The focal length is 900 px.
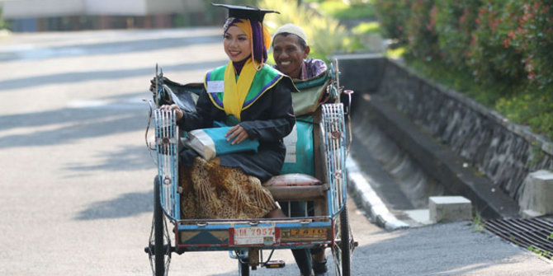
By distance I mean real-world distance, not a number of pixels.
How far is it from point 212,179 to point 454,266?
2.40 meters

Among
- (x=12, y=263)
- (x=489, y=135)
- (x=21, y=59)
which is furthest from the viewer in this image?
(x=21, y=59)

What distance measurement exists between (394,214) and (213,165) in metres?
5.05

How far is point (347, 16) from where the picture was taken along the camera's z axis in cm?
3266

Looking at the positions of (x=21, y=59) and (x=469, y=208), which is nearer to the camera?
(x=469, y=208)

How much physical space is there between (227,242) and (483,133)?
23.2 feet

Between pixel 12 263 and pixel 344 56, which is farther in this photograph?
pixel 344 56

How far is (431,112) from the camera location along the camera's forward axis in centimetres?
1462

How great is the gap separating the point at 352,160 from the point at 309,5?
2465cm

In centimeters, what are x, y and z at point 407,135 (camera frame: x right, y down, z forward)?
(209, -4, 1434)

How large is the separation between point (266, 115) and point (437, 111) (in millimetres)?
8977

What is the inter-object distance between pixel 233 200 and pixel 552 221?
4.11 metres

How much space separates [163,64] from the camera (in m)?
24.8

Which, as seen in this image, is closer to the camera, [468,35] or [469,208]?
[469,208]

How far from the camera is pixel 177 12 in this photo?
50344 millimetres

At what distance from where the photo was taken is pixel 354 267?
7234mm

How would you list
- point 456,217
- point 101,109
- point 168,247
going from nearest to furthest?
point 168,247 → point 456,217 → point 101,109

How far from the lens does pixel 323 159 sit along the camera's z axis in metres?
5.77

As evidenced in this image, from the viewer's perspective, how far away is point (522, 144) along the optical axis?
9.91 metres

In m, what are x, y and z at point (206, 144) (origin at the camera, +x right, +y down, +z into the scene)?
(-0.42, 0.04, 5.37)

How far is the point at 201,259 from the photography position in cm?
784

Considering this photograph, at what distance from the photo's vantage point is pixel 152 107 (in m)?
5.97

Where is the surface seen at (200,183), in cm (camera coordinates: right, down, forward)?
(-45, 27, 539)
